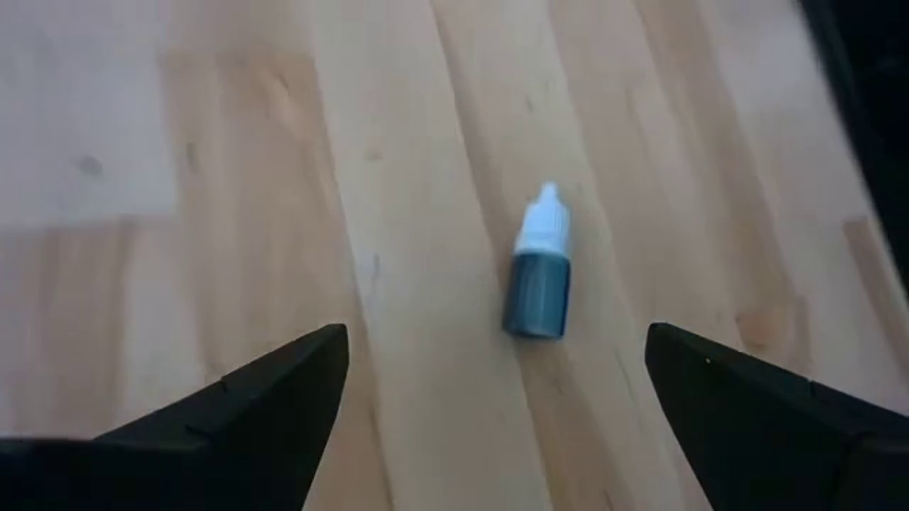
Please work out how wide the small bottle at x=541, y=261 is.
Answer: ~1.6 centimeters
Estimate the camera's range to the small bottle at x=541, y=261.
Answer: ~13.4 centimeters
